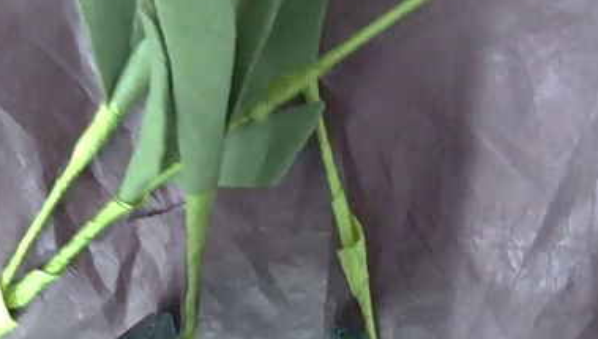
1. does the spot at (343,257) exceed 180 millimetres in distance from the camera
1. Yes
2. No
2.
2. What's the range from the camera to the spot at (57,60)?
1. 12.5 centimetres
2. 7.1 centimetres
1.
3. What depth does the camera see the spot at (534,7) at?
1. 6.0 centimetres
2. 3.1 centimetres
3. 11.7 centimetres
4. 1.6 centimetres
3.
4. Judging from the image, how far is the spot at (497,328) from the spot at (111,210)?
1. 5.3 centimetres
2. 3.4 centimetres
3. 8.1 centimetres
3.
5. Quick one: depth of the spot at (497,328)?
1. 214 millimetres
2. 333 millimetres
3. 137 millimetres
3.
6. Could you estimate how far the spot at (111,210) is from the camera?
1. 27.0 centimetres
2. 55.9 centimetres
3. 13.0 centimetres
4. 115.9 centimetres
3.
